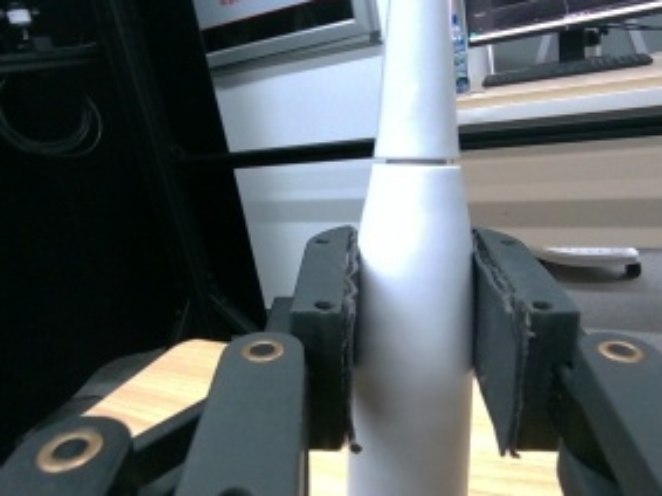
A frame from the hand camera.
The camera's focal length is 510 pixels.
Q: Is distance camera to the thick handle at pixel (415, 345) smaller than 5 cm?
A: no
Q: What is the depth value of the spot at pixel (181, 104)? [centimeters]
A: 149.1 cm or so.
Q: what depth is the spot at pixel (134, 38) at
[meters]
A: I'd estimate 1.355 m.
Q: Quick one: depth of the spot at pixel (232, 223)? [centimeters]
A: It's 165.8 cm away.
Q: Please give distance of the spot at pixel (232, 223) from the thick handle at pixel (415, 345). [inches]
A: Around 63.0 in.
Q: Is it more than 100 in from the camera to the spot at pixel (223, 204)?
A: no
